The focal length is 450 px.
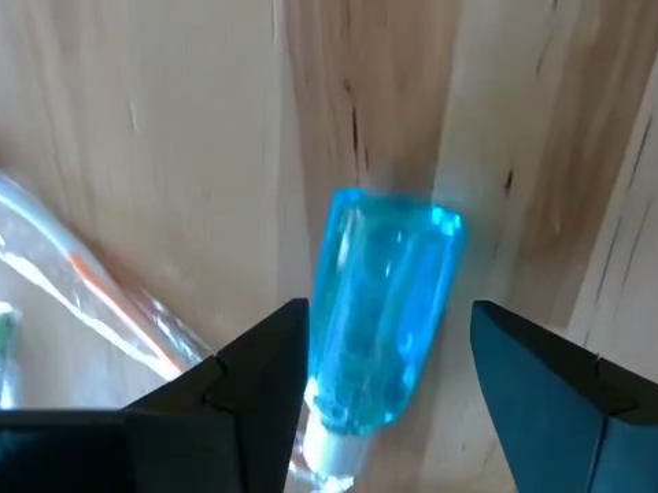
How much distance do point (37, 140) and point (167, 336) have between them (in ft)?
0.251

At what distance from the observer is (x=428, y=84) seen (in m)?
0.108

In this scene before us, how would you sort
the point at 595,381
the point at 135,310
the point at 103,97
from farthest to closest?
the point at 135,310
the point at 103,97
the point at 595,381

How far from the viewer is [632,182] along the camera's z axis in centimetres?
10.2

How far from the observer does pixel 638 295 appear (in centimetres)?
10.9

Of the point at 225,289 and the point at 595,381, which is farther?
the point at 225,289

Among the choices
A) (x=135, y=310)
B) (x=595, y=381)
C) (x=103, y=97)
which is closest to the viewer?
(x=595, y=381)

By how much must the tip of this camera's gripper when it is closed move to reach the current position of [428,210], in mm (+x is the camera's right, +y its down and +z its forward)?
(11, -29, 5)

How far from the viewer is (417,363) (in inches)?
4.63

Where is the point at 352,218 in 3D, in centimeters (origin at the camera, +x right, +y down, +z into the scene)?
(0.6, -0.7, 11.4)

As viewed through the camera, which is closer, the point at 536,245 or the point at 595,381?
the point at 595,381

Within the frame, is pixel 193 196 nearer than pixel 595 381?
No

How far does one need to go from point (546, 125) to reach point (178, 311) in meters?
0.125

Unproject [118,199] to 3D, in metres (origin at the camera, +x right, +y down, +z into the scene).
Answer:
(-0.067, -0.015, 0.145)

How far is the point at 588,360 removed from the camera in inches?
2.77

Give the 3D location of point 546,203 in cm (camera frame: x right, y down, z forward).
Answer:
(5.5, -1.1, 10.9)

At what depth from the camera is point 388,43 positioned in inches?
4.23

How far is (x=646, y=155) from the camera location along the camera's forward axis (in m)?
0.099

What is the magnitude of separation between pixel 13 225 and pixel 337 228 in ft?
0.374

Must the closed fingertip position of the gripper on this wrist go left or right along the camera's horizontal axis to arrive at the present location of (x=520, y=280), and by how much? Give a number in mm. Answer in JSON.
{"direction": "right", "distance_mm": 37}

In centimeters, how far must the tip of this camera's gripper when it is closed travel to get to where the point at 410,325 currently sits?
0.7

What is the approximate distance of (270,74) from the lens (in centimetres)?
11.8

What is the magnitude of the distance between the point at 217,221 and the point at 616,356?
120mm

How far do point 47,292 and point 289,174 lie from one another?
10.2 centimetres

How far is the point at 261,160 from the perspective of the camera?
0.416 feet

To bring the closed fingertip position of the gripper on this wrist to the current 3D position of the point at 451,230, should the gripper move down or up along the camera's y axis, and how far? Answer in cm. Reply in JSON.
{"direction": "up", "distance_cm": 2.4}

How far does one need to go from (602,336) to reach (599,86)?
0.210ft
